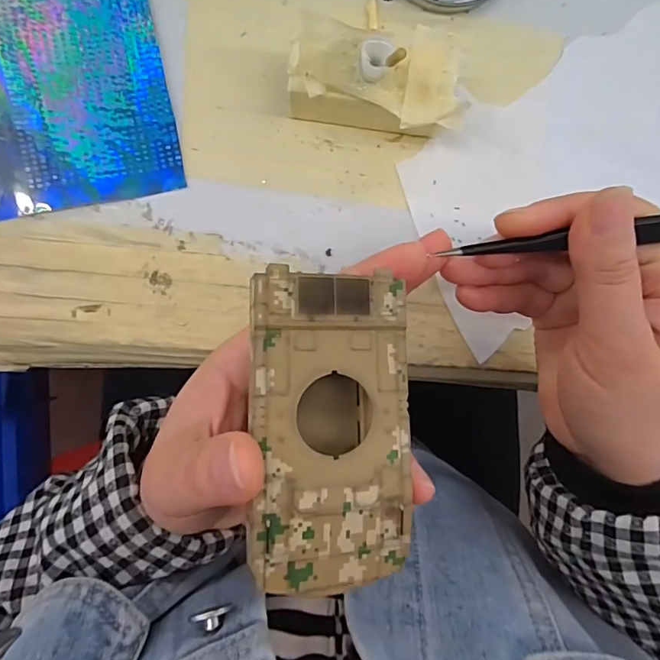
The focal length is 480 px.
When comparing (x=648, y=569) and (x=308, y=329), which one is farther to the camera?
(x=648, y=569)

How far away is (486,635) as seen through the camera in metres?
0.199

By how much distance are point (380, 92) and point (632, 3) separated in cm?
16.6

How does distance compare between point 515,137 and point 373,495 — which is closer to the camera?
point 373,495

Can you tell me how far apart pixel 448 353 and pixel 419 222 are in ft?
0.234

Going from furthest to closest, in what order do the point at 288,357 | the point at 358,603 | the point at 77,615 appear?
the point at 358,603 > the point at 77,615 > the point at 288,357

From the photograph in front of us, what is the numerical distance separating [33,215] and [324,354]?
18.4 centimetres

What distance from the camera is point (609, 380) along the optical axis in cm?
16.3

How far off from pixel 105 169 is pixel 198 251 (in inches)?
2.45

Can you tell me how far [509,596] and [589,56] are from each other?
27.8 centimetres

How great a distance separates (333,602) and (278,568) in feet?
0.294

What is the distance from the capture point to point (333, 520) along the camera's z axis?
0.149 m

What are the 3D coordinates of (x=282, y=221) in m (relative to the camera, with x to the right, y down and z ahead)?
(-0.025, -0.058, 0.247)

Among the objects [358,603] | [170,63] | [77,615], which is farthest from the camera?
[170,63]

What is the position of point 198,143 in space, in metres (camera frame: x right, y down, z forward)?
(-0.067, -0.097, 0.242)

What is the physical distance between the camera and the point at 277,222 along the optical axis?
0.247 metres

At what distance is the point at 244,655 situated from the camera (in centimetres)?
17.7

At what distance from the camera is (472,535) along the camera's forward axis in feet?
0.807

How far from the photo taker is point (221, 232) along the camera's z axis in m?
0.245

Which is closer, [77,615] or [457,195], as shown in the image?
[77,615]

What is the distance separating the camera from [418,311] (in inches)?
9.87

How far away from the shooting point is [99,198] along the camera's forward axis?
0.243 meters

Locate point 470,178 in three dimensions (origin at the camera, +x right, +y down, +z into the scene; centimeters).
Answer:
(7.6, -8.2, 24.6)
